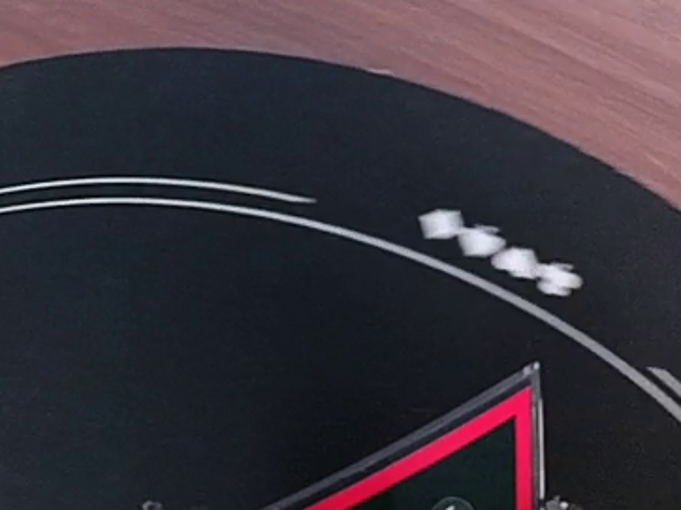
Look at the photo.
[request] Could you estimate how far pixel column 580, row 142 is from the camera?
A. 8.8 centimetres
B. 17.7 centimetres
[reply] B
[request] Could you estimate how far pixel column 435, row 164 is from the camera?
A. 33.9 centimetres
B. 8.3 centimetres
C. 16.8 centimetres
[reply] C
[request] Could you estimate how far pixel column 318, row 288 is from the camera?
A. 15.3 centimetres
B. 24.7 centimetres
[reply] A
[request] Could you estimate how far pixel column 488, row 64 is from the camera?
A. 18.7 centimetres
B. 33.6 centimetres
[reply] A
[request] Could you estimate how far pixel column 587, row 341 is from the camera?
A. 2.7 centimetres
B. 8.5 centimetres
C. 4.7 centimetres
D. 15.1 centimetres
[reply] D
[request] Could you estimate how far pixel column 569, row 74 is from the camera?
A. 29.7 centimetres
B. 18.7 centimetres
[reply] B
